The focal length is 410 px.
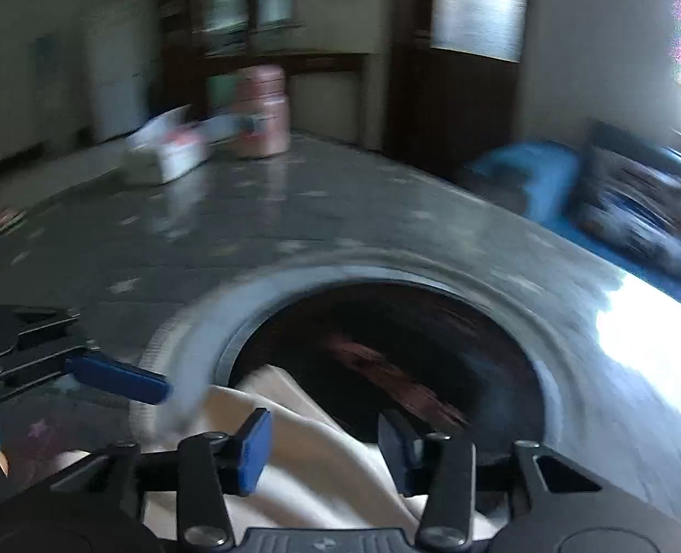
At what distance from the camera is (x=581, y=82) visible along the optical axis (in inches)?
57.11

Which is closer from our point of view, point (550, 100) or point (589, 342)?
point (589, 342)

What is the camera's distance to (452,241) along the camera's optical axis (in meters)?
0.43

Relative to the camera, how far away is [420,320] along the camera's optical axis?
0.32 metres

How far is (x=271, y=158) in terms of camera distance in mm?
634

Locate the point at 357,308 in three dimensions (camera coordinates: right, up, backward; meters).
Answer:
(0.014, -0.026, -0.330)

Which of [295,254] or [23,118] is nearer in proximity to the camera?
[295,254]

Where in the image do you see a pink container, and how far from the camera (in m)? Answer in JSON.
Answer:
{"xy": [261, 109], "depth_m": 0.601}

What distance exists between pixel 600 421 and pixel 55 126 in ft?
14.99

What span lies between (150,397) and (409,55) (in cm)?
251.2

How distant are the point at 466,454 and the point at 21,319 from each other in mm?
217

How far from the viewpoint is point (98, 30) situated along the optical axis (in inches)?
110.37

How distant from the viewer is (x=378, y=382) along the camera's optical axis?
0.27 metres

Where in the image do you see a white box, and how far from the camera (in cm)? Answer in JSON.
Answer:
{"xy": [166, 152], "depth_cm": 52.9}

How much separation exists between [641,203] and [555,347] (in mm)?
1395

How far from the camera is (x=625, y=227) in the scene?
1166 millimetres

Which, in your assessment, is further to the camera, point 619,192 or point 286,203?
point 619,192

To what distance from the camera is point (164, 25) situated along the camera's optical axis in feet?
11.42

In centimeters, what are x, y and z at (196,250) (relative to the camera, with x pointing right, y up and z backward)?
(-14.5, 2.9, -39.4)
